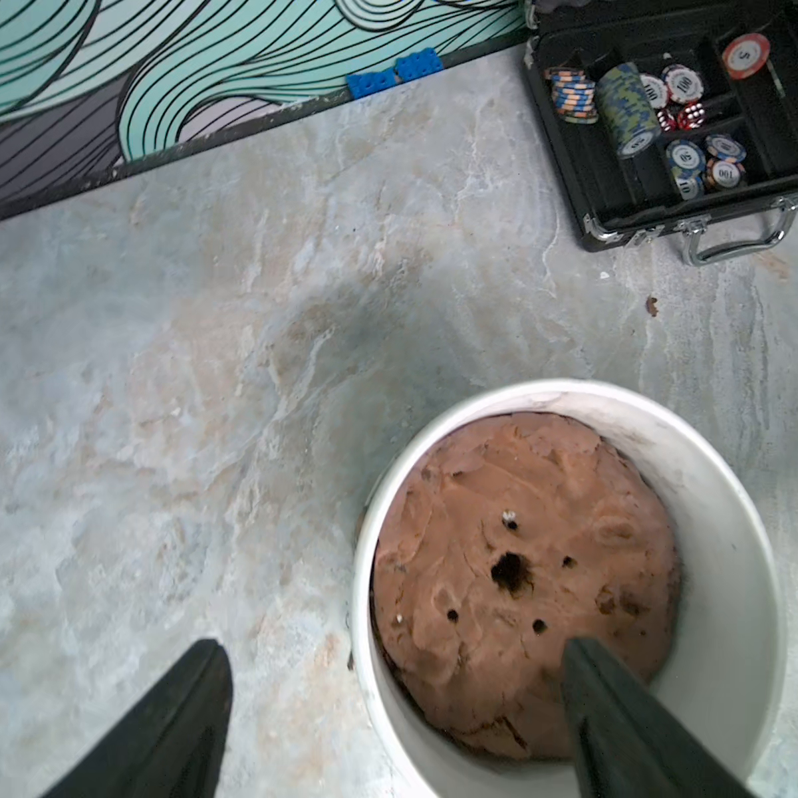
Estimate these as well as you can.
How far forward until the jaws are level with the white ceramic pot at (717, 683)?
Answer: ~8.3 cm
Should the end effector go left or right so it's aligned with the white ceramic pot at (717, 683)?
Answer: right
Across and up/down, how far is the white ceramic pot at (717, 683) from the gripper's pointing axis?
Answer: right: 16.6 cm, down: 13.8 cm
